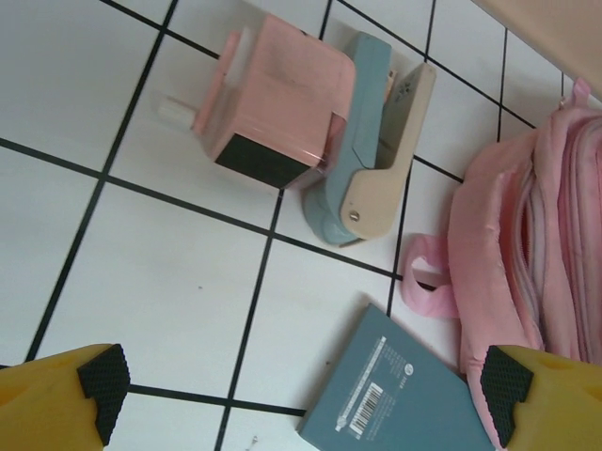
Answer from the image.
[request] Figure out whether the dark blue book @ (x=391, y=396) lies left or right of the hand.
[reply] right
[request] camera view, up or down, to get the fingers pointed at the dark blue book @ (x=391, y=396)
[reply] down
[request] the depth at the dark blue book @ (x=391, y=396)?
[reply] about 23.8cm
